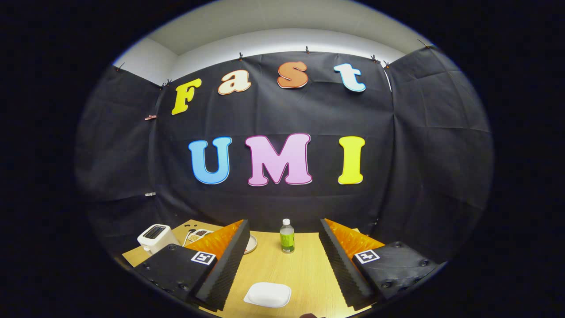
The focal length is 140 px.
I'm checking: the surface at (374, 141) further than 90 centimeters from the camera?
no
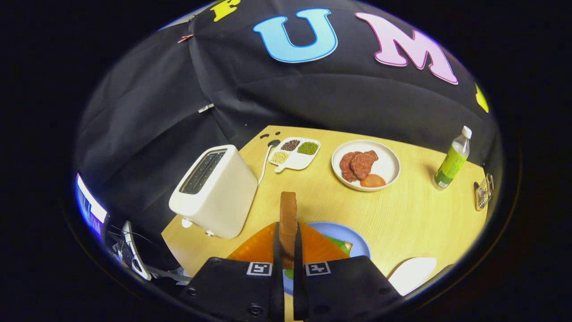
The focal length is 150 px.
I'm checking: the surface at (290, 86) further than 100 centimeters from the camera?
no
